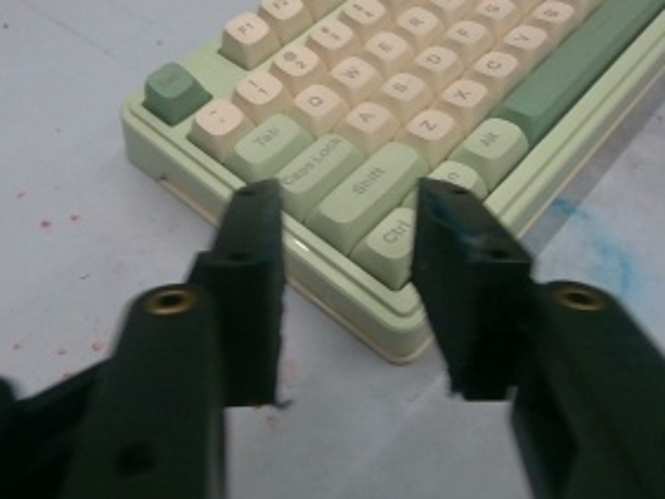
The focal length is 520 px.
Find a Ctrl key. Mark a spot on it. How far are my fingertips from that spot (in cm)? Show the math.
Where the fingertips would meet: at (345, 233), depth ≈ 10.8 cm
Ctrl key: at (176, 95), depth ≈ 18.1 cm
Forward = object depth - fingertip depth = 18.1 - 10.8 = 7.3 cm
Right of the fingertips ≈ -5.6 cm
Down from the fingertips ≈ -5.2 cm
Distance = √(forward² + right² + down²) = √(7.3² + (-5.6)² + (-5.2)²) = 10.6 cm
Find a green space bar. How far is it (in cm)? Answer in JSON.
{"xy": [545, 95], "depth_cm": 17.1}
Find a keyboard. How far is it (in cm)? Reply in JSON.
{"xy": [460, 76], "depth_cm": 18.5}
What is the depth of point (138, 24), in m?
0.279
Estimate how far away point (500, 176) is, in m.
0.162
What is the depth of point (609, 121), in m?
0.183
